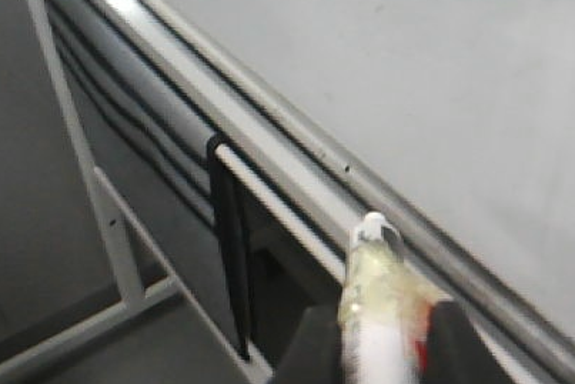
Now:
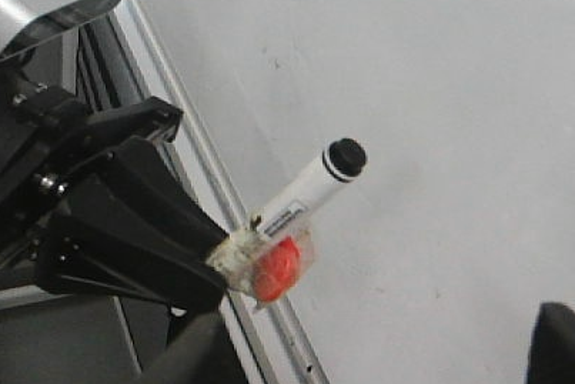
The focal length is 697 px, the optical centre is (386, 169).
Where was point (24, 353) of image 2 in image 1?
[116, 372]
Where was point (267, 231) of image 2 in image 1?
moved
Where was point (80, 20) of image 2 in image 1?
moved
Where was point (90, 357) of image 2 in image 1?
[179, 357]
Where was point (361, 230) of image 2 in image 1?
out of view
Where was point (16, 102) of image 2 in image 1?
moved
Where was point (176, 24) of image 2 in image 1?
out of view
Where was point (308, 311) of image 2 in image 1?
[326, 108]
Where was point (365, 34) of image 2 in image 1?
out of view
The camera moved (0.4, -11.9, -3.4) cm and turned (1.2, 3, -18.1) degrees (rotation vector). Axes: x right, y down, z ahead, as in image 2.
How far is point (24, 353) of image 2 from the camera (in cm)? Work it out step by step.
In image 1: (116, 372)
Lens distortion: small
With the camera's turn undone = (116, 372) rotated by (-1.2, -3, 18.1) degrees = (18, 290)
Parallax in y = 290 − 353 = -63 px
Pixels from centre = 290 − 169 = 121 px
Depth = (focal length × move down − pixels from centre × move ahead) / parallax = (697 × (-11.9) − 121 × (-3.4)) / (-63) = (-8294.3 − (-411.4)) / (-63) = -7882.9 / (-63) = 125.1 cm
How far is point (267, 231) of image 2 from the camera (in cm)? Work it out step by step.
In image 1: it moved, so can't triangulate
Estimated depth ≈ 26.8 cm
